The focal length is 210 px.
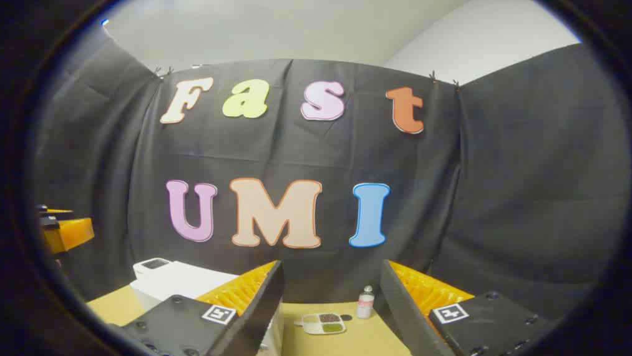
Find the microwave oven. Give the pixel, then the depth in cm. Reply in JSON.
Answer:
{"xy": [184, 283], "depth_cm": 50.8}

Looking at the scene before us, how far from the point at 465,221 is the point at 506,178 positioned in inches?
12.36

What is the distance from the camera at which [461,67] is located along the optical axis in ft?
2.824

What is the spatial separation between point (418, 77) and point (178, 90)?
4.486ft

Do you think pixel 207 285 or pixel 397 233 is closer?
pixel 207 285

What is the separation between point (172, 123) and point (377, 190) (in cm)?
107.0

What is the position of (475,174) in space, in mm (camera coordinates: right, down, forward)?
(753, -20, 731)

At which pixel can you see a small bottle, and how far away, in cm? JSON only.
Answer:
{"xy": [365, 303], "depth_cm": 63.9}

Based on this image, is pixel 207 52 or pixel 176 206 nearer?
pixel 176 206

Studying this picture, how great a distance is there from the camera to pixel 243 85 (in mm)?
834

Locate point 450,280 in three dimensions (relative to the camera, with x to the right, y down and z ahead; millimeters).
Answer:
(640, 573, 686)

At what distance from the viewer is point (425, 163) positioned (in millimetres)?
881

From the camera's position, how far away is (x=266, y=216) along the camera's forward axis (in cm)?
79.0

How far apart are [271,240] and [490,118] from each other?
1.209 meters

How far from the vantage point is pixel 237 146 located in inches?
31.47

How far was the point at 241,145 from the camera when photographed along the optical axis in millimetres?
801

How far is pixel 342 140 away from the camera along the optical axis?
2.853 feet

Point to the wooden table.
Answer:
(365, 349)

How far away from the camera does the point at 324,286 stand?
806mm

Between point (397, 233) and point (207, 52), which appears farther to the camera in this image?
point (207, 52)
